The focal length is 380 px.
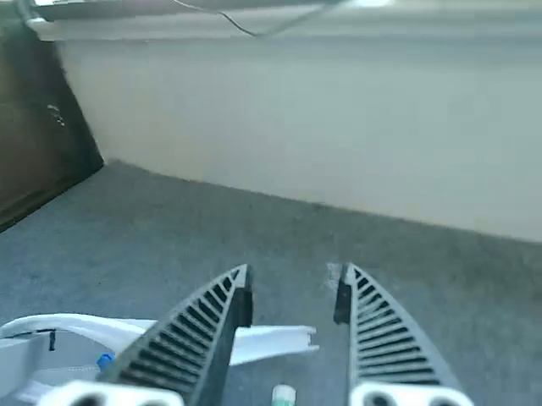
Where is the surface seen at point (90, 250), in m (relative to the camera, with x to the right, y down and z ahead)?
(-0.275, 0.068, 0.553)

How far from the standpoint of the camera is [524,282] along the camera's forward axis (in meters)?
0.390

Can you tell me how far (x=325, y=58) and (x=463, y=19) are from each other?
148 mm

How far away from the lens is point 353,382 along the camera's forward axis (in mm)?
79

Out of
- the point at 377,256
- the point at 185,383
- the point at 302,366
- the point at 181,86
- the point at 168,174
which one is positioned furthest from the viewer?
the point at 168,174

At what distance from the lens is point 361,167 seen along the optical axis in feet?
1.632

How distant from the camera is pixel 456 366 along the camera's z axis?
0.329 meters

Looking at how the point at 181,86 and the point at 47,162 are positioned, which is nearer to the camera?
the point at 181,86

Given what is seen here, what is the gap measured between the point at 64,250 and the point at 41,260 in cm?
3.3

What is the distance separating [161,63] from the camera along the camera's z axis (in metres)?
0.568

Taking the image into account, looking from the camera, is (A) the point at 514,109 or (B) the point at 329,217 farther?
(B) the point at 329,217

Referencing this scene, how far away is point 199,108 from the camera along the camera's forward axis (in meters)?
0.582

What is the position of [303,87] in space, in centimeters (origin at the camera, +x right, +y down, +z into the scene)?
(2.8, -14.3, 47.2)

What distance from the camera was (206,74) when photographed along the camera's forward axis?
1.760 feet

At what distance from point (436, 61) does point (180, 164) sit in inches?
17.94

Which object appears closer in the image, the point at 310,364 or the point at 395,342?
the point at 395,342

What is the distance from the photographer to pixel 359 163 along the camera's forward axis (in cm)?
49.6

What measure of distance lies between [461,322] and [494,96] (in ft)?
0.725

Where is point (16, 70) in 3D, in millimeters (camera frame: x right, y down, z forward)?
(-451, -227, 650)

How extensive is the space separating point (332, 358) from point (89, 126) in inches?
26.26

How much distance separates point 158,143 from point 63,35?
0.224 meters

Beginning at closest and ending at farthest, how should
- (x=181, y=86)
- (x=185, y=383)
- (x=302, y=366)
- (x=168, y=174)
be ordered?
(x=185, y=383) → (x=302, y=366) → (x=181, y=86) → (x=168, y=174)

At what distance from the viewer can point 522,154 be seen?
0.392 meters
